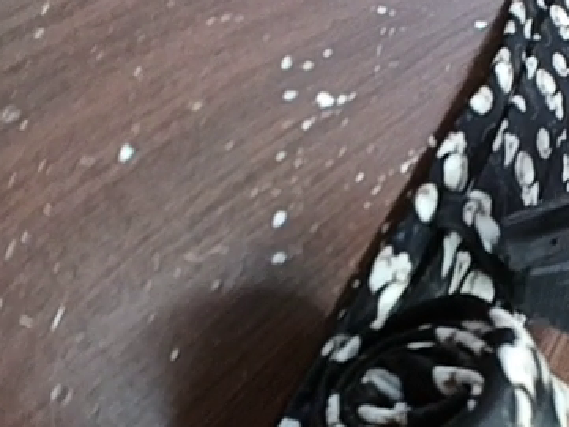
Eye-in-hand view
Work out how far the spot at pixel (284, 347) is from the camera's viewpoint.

Looking through the camera, the spot at pixel (284, 347) is about 5.0 in away.

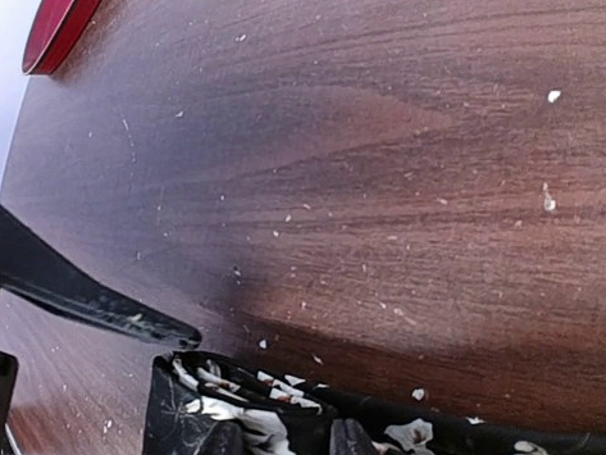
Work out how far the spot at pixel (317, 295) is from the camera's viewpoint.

Looking through the camera, the spot at pixel (317, 295) is about 4.9 in away.

